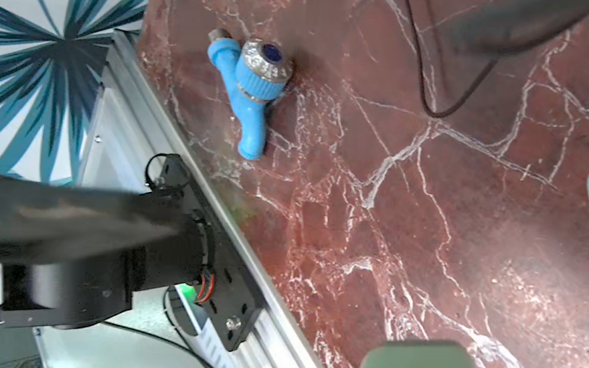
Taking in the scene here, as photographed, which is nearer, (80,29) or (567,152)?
(567,152)

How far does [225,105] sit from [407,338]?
27.2 centimetres

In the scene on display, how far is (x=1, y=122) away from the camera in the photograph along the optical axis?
0.679m

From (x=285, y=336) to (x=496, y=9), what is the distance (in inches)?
11.40

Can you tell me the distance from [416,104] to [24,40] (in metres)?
0.518

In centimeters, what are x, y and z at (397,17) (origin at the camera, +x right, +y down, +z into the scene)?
(6.9, -10.2, 29.4)

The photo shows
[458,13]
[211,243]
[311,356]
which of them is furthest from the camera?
[211,243]

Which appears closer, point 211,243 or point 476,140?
point 476,140

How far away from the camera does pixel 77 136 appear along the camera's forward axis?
0.733 meters

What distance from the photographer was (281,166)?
395mm

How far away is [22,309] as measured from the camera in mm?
367

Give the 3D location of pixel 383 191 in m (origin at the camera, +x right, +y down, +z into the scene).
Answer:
(0.062, 0.004, 0.306)

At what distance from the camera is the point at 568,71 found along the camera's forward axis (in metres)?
0.204

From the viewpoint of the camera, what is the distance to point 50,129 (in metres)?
0.710

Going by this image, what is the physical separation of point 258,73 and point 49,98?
424mm

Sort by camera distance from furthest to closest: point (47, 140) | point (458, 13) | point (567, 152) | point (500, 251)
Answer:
1. point (47, 140)
2. point (458, 13)
3. point (500, 251)
4. point (567, 152)

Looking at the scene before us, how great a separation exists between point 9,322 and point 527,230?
0.351 metres

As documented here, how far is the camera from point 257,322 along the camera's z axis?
0.424 m

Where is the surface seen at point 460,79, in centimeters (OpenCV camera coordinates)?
(9.9, -5.9, 25.6)

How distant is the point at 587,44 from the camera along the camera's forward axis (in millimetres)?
197

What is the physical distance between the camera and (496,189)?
0.237 m

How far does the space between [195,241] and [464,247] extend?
0.272 m
